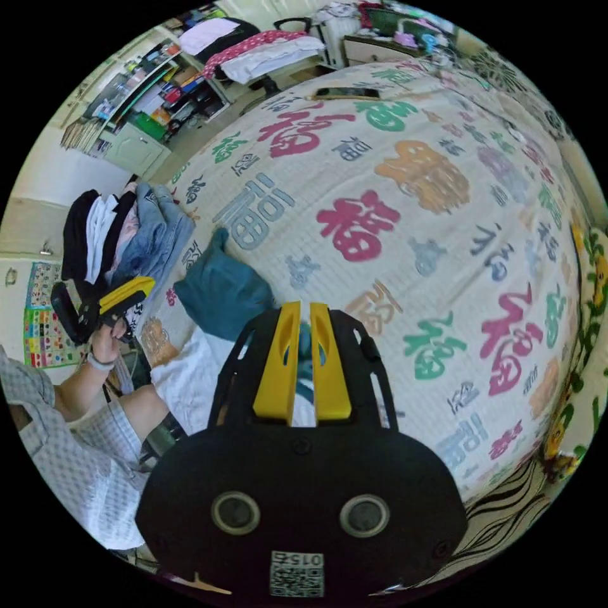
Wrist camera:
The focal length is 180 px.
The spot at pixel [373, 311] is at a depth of 23.9 cm.
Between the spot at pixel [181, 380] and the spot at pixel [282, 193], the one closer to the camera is the spot at pixel [282, 193].
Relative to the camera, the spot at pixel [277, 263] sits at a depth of 27.1 cm.
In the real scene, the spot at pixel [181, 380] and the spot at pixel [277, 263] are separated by 33.2 cm, point to point.
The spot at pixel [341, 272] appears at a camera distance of 24.9 cm.
